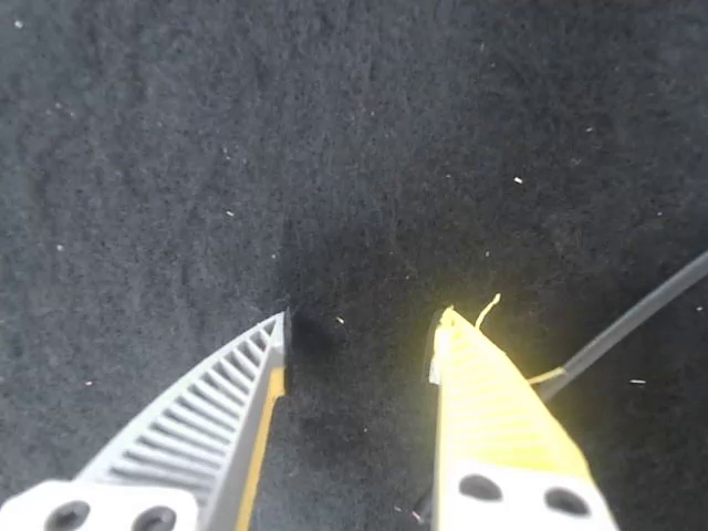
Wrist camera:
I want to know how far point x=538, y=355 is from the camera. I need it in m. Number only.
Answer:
0.123
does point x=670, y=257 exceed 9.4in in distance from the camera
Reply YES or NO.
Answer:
NO
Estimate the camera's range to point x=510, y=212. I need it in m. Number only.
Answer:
0.117
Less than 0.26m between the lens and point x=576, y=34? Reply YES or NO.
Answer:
YES
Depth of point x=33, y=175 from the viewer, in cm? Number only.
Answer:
11.9
